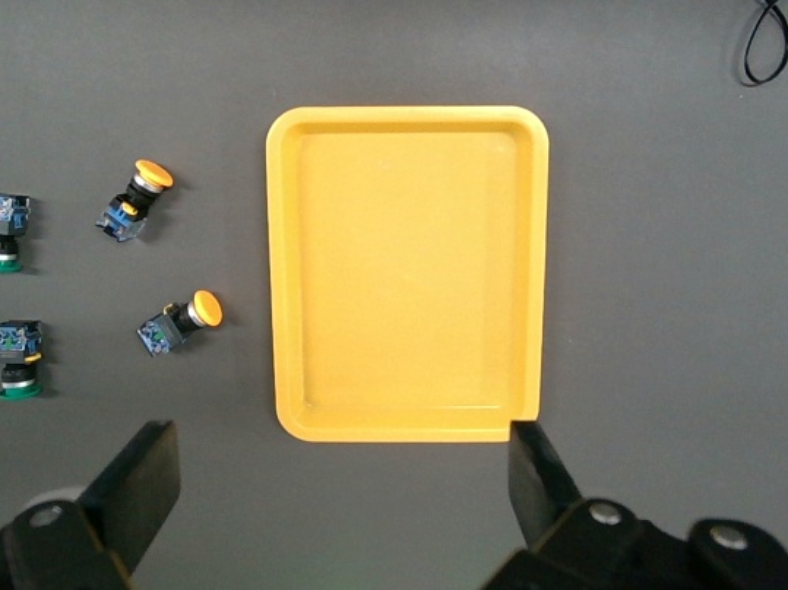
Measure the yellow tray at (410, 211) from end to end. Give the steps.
Real span ≈ 33.3 cm
Opposite edges: (407, 107), (407, 440)
Span in the image = 440 − 107 = 333 px
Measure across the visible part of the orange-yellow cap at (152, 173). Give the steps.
Real span ≈ 3.8 cm
Opposite edges: (136, 165), (173, 183)
Span in the image = √((173 − 136)² + (183 − 165)²) = 41 px
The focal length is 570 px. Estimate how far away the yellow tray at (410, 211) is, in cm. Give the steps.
Distance from the camera = focal length × real span ÷ span in the image = 570 × 33.3 ÷ 333 = 57.0 cm
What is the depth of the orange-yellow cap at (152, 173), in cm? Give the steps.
Distance from the camera = focal length × real span ÷ span in the image = 570 × 3.8 ÷ 41 = 52.8 cm
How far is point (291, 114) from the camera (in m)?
0.529
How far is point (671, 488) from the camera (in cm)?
60.7
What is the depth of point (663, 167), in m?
0.555
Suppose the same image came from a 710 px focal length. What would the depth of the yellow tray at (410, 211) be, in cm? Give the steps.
Distance from the camera = focal length × real span ÷ span in the image = 710 × 33.3 ÷ 333 = 71.0 cm
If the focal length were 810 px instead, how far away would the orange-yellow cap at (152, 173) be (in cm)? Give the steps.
Distance from the camera = focal length × real span ÷ span in the image = 810 × 3.8 ÷ 41 = 75.1 cm
